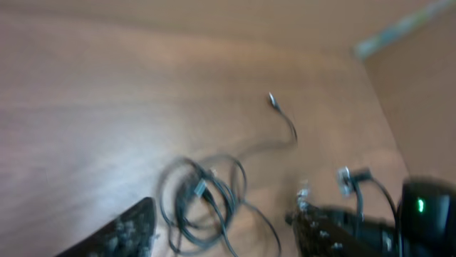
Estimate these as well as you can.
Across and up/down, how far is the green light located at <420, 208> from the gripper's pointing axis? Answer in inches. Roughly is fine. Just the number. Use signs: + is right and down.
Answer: (10, 6)
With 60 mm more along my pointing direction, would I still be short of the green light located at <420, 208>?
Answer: yes
